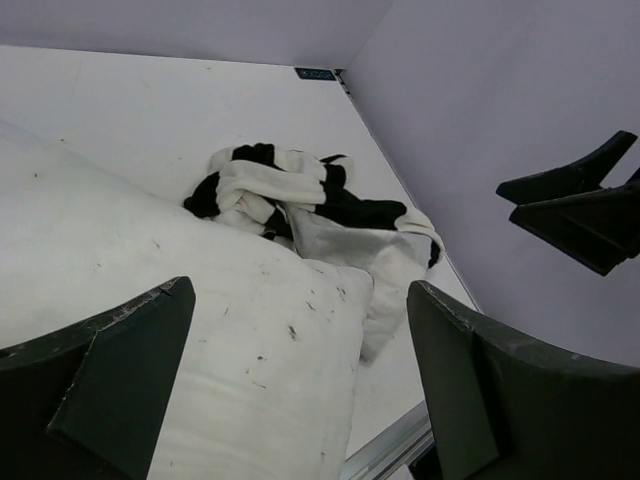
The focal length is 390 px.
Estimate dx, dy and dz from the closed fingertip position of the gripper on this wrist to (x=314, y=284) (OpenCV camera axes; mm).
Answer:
(7, 26, 266)

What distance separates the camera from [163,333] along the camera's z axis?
125mm

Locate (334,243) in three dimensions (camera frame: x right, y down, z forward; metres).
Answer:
(0.032, -0.001, 0.566)

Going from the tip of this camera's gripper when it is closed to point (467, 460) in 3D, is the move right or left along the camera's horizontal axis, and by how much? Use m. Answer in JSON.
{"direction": "right", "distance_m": 0.042}

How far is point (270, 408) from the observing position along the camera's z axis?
324 millimetres

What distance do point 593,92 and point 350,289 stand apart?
1.674 feet

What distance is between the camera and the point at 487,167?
2.469 ft

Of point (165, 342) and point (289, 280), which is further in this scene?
point (289, 280)

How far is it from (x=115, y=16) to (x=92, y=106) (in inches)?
5.80

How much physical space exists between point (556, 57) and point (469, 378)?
0.73m

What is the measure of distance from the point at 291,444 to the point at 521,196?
1.048 feet

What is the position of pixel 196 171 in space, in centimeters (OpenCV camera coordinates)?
(-17.8, -11.1, 60.1)

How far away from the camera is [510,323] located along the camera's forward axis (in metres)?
0.79

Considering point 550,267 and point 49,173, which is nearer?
point 49,173

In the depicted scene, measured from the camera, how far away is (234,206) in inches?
21.08

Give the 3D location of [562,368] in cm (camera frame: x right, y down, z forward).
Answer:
(4.1, 2.1, 6.4)

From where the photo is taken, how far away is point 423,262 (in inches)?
25.49

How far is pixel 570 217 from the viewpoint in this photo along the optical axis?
0.30 metres

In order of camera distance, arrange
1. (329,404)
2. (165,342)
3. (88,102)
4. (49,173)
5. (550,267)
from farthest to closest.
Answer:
(550,267) → (88,102) → (329,404) → (49,173) → (165,342)

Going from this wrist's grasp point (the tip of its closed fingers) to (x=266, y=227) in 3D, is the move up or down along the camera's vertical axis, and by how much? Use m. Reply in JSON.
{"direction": "up", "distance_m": 0.040}

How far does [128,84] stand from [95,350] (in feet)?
2.11

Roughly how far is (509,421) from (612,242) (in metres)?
0.28

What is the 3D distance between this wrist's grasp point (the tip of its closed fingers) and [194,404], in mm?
199

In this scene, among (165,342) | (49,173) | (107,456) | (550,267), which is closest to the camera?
(107,456)

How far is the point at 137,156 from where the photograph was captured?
1.849ft

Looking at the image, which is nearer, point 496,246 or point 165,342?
point 165,342

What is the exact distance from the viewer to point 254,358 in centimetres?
33.3
